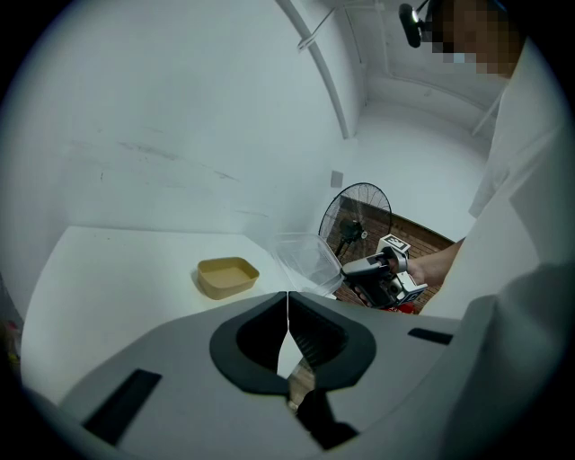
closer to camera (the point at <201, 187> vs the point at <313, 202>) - the point at <201, 187>
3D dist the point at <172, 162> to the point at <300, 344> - 61.6 centimetres
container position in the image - <226, 276>
